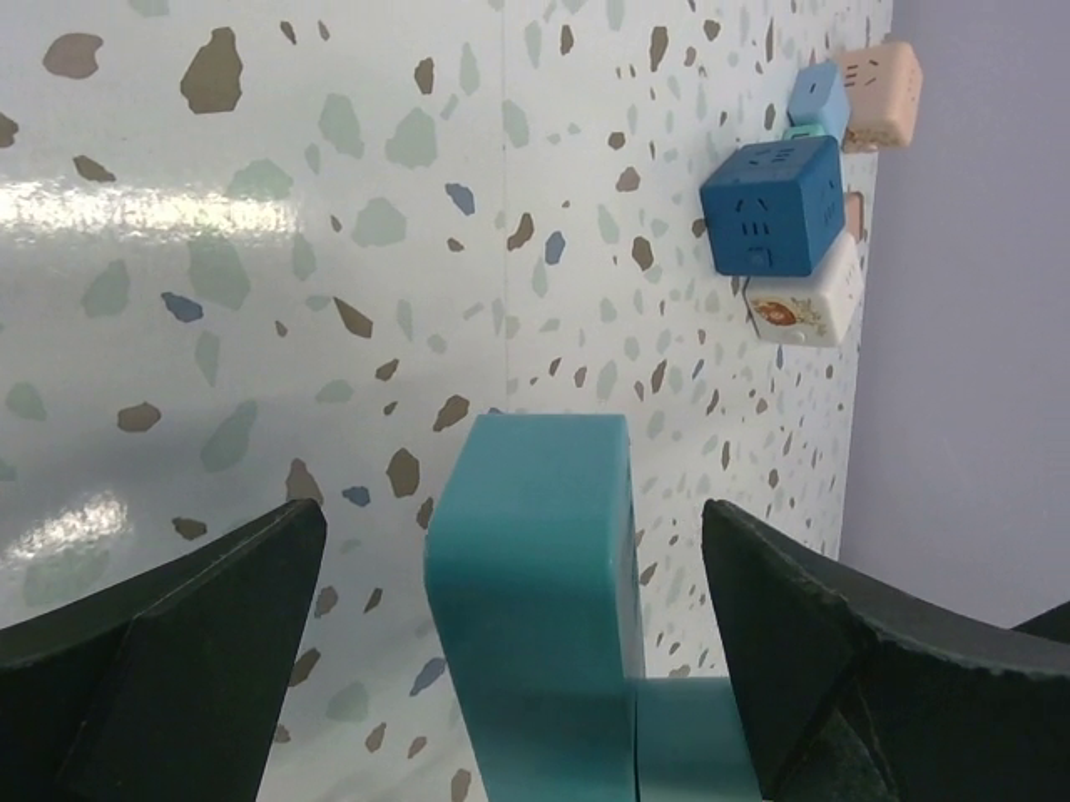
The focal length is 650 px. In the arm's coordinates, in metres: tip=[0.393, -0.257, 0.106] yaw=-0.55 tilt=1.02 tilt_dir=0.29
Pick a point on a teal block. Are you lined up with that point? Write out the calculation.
Teal block: at (529, 558)
Spot straight below the gripper: (302, 451)
Gap right in the image ≈ -0.032 m (measured in the arm's xy plane; from this camera angle, the point appears right of the landing spot)
Gap up in the image ≈ 0.008 m (measured in the arm's xy plane; from this camera angle, the point appears below the landing spot)
Image right, in the arm's axes = (cos(yaw), sin(yaw)) = (cos(-0.55), sin(-0.55)) = (0.853, -0.523)
Image up, in the arm's axes = (-sin(yaw), cos(yaw)) = (0.523, 0.853)
Move = gap right × image right + gap up × image up = -0.032 × (0.853, -0.523) + 0.008 × (0.523, 0.853) = (-0.023, 0.024) m
New position = tip + move = (0.393, -0.257) + (-0.023, 0.024) = (0.370, -0.233) m
Distance to move = √((-0.023)² + 0.024²) = 0.033 m
Lined up (within 0.02 m)? 0.033 ≥ 0.02, so no
